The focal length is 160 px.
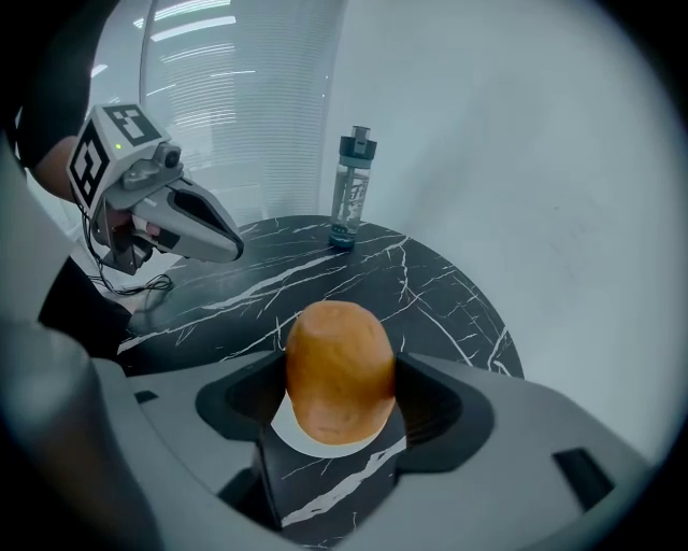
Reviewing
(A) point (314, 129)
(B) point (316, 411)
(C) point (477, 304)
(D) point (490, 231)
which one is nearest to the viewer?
(B) point (316, 411)

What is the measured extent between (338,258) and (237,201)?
729mm

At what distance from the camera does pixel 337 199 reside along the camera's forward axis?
1.112ft

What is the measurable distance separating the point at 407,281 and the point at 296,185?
914 millimetres

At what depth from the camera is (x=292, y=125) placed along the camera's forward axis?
0.68m

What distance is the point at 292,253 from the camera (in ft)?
1.19

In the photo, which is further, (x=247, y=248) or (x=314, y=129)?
(x=314, y=129)

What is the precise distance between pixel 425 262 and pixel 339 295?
0.27 meters

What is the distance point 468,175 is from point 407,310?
440 millimetres

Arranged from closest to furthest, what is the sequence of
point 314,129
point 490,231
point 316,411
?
1. point 316,411
2. point 490,231
3. point 314,129

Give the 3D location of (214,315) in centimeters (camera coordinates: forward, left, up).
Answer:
(22.1, 21.4, -7.1)

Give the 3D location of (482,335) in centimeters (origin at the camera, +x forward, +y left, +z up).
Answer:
(26.1, -28.2, -12.8)

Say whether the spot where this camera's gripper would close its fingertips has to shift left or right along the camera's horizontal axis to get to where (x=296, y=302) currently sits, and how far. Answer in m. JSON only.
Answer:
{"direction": "left", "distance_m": 0.075}

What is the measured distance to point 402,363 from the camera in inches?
2.85

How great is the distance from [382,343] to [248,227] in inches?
19.03

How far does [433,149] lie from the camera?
16.29 inches

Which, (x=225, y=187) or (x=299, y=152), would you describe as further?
(x=299, y=152)

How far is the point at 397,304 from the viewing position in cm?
29.7

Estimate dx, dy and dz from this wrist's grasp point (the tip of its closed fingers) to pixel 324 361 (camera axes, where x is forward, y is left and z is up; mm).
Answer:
(-40, 2, 14)

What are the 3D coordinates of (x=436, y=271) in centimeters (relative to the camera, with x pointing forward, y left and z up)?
(39.3, -24.4, 0.3)

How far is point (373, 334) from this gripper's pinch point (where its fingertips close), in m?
0.04

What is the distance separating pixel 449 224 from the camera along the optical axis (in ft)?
1.51

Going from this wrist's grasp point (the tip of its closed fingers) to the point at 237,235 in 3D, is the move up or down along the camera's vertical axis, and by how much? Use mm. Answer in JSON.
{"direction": "up", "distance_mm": 91}

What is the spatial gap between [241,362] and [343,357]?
46 mm

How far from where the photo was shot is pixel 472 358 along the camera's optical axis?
0.22 metres

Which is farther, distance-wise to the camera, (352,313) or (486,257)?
(486,257)

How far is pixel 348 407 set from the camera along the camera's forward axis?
0.06 m
